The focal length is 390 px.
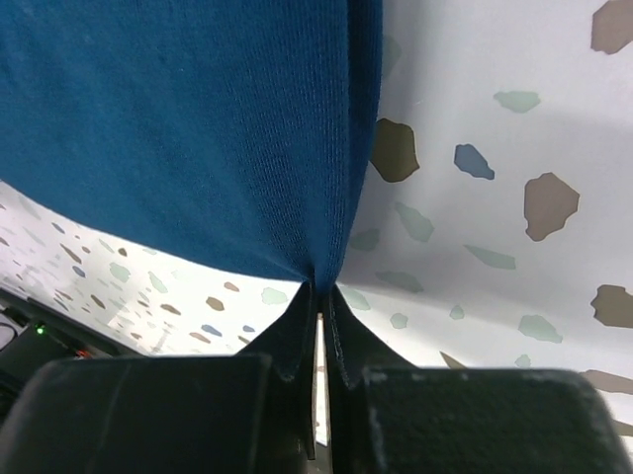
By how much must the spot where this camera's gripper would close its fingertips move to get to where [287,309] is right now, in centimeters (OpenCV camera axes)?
(-0.9, 0.1, -3.7)

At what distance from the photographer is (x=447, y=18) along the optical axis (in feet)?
0.249

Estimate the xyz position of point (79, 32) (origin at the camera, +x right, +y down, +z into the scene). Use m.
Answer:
(-0.067, -0.058, 0.106)

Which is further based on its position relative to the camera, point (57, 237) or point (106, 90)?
point (57, 237)

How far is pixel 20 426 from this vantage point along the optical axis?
3.1 centimetres

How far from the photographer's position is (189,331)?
0.277 meters

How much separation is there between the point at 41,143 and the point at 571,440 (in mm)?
190

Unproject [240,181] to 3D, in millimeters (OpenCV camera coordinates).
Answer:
(-25, -18, 116)

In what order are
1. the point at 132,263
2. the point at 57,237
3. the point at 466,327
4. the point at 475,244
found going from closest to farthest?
the point at 475,244, the point at 466,327, the point at 132,263, the point at 57,237

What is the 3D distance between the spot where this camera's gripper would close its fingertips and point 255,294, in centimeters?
5.5

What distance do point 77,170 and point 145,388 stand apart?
6.14 inches

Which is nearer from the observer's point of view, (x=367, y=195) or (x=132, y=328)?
(x=367, y=195)

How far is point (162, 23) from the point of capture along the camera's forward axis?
92 mm

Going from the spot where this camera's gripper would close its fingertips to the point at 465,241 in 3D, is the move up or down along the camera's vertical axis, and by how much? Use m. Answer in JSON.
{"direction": "up", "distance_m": 0.018}

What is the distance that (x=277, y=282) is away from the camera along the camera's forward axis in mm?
176

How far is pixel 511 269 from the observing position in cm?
11.3

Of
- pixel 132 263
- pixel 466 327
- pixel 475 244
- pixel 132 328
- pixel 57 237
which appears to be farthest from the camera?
pixel 132 328

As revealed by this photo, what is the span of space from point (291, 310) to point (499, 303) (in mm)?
68

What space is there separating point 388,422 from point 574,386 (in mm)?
16

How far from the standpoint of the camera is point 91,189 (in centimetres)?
16.1

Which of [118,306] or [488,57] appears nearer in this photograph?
[488,57]

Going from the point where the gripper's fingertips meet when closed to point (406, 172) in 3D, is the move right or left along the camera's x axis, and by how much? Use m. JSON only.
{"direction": "right", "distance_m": 0.024}

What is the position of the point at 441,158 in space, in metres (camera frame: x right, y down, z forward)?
(0.030, -0.021, 0.098)

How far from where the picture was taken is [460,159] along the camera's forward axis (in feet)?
0.315

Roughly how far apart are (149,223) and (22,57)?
0.221ft

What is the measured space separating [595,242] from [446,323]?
0.061 meters

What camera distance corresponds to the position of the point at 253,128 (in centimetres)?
10.1
